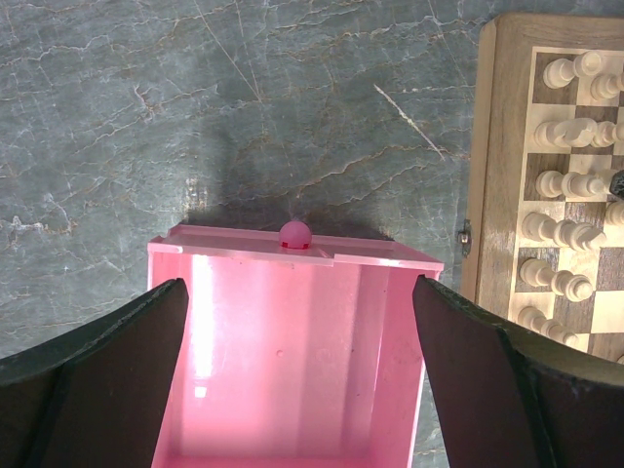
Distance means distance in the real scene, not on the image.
measured distance point x=479, y=364 to point x=562, y=202 - 9.0in.
3D distance between point x=10, y=239 and point x=612, y=100 - 15.5in.
farther from camera (point x=87, y=22 vs point x=209, y=428) - Point x=209, y=428.
shallower of point x=479, y=364 and point x=562, y=202 - Point x=479, y=364.
depth of point x=498, y=191 - 10.7in.
